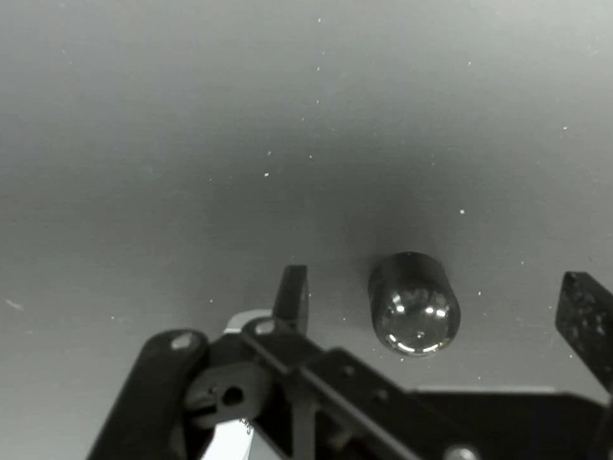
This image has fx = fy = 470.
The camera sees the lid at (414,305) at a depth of 26 centimeters.
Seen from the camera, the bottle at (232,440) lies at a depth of 28 centimeters.
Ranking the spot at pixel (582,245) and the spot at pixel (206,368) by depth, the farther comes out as the spot at pixel (582,245).
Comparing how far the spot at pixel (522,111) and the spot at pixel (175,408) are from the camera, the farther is the spot at pixel (522,111).
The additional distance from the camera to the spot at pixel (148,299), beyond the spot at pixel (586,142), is 6 centimeters.
